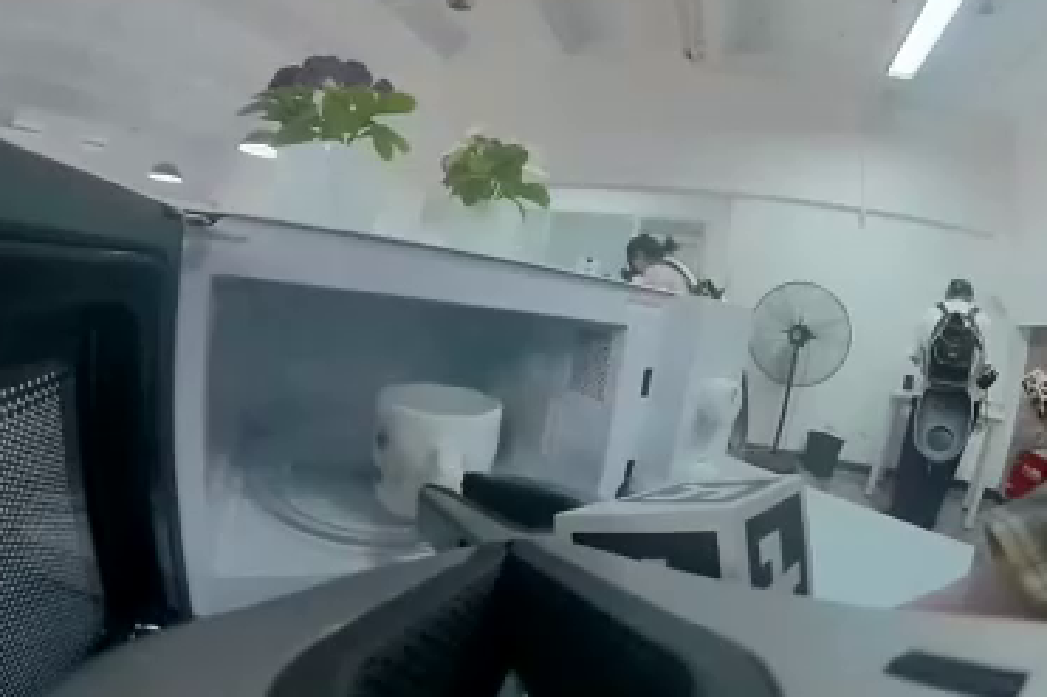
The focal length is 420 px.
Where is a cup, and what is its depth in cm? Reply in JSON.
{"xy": [438, 438], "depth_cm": 29.5}
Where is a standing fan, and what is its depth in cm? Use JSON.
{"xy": [800, 354], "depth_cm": 299.1}
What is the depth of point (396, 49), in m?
4.139
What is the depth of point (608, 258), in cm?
410.2
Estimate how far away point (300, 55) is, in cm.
410.5
